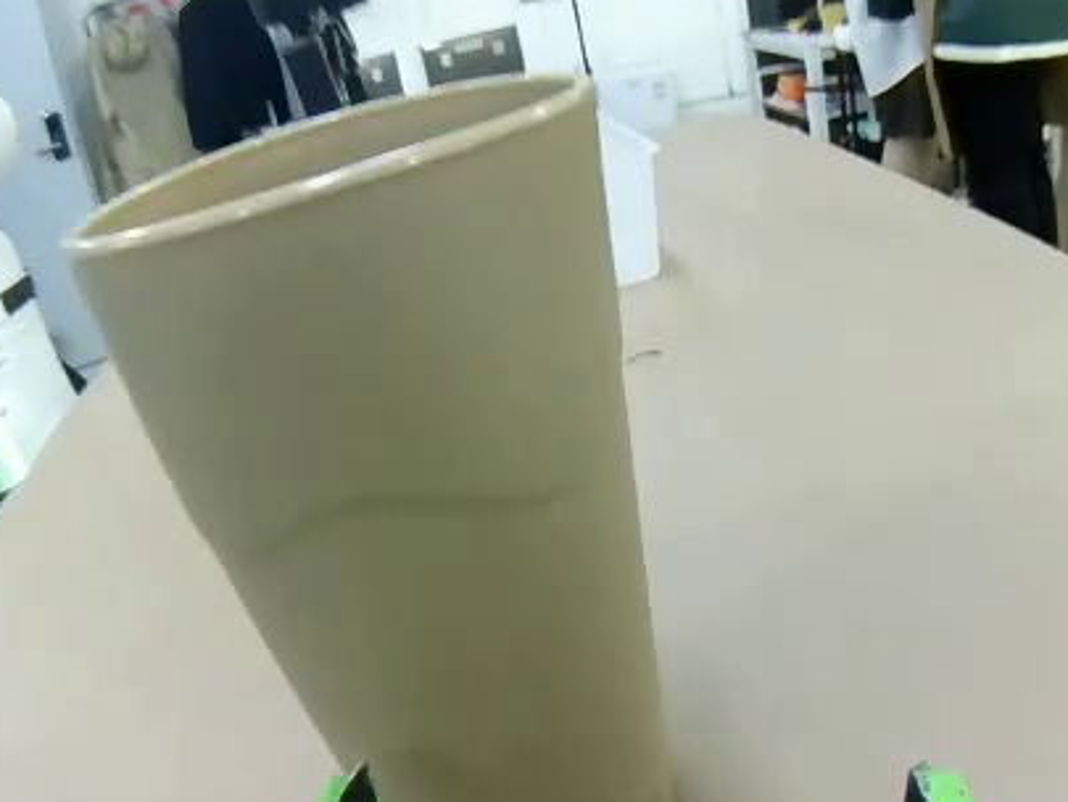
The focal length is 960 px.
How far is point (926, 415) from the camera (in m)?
0.354
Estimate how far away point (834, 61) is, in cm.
274.8
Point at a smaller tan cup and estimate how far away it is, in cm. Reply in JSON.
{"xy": [357, 309], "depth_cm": 11.2}
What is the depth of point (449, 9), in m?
3.508
